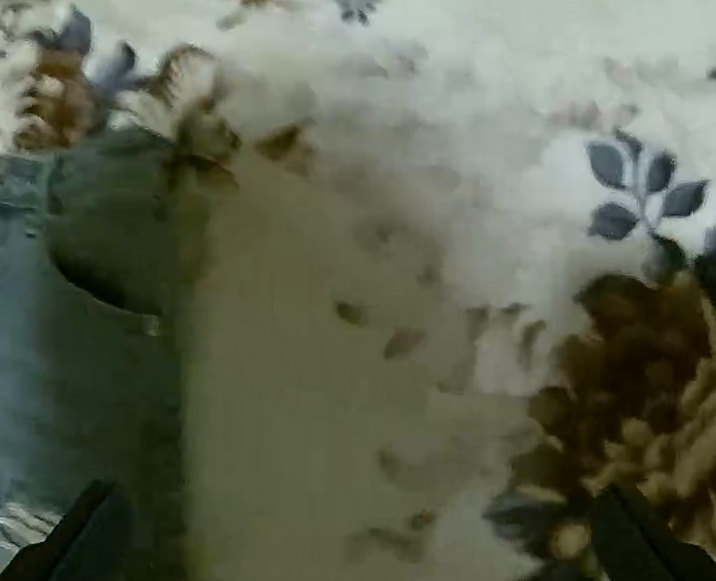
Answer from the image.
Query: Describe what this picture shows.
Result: A blurry, dim view looks down at a pale fabric with brown flowers and blue-grey leaves, with a bluish-green denim garment lying on the left and dark gripper tips at the bottom corners.
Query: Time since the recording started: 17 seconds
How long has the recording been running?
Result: The recording has been running for 17 seconds.
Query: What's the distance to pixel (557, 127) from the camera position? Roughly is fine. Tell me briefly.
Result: 26 cm.
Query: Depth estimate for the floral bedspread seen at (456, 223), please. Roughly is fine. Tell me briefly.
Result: That's 26 cm.
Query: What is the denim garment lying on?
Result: It is lying on a pale fabric with a floral print.
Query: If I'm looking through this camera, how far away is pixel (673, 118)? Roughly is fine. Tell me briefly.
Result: Roughly 25 cm from the viewpoint.
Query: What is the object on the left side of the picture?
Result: It is a piece of denim clothing that looks like a pair of jeans or denim shorts.
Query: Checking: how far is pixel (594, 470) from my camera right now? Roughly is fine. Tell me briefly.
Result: Roughly 23 cm.
